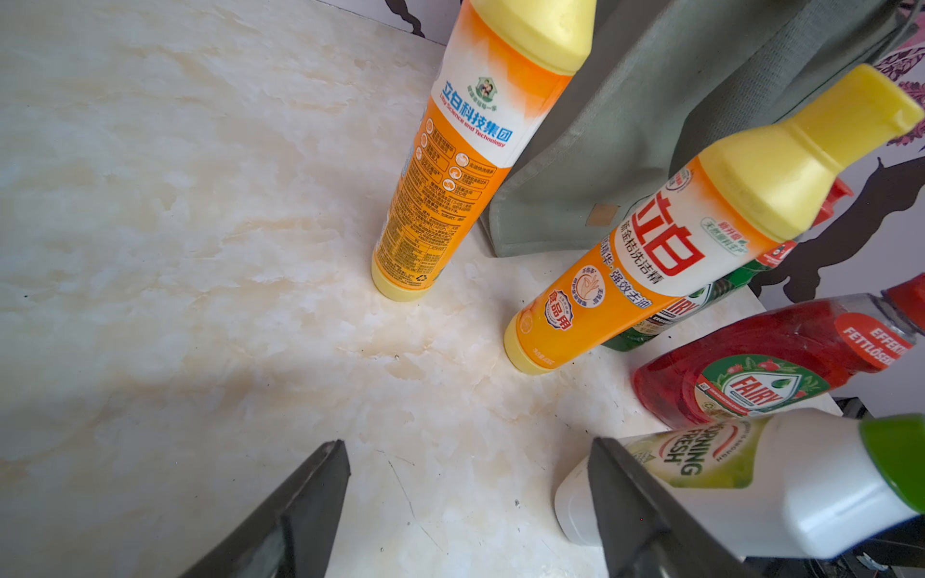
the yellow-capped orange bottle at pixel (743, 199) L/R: Right.
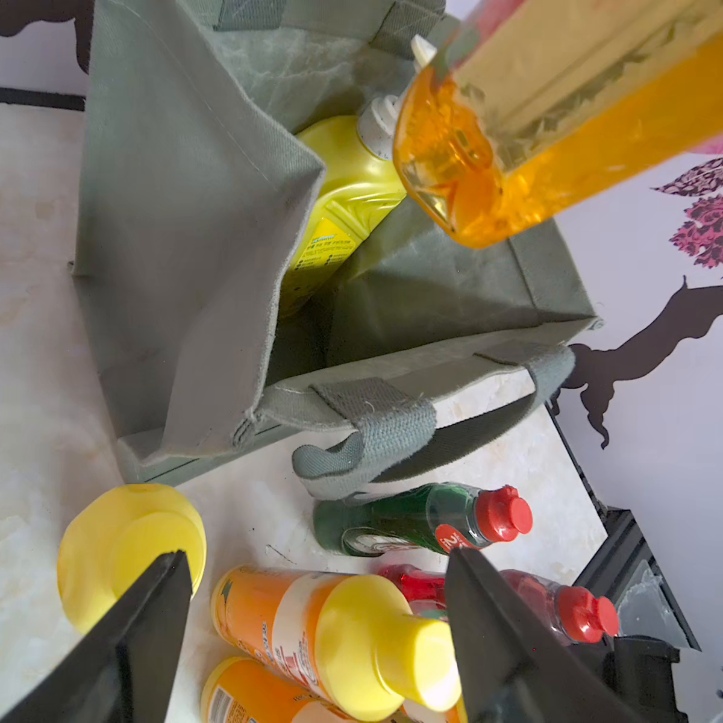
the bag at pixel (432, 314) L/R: Right.
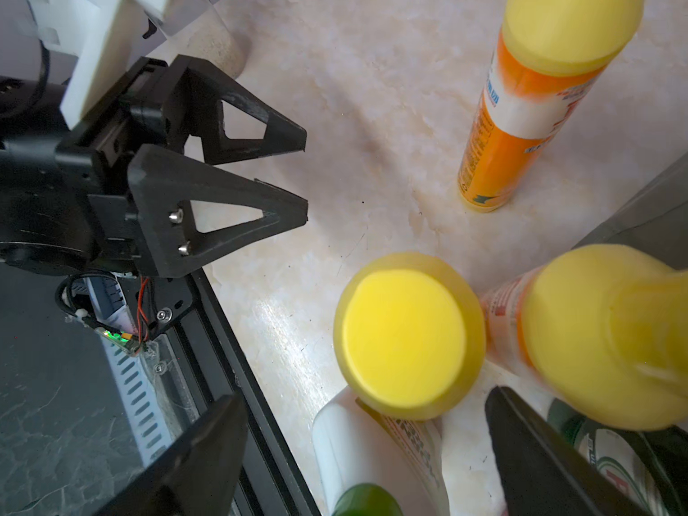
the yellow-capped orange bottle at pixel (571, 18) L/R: Right.
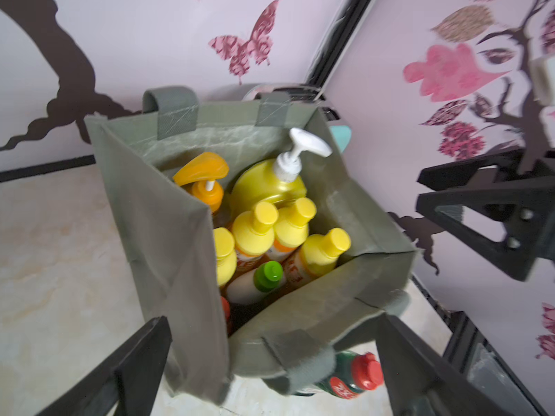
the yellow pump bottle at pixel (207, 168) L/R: Left.
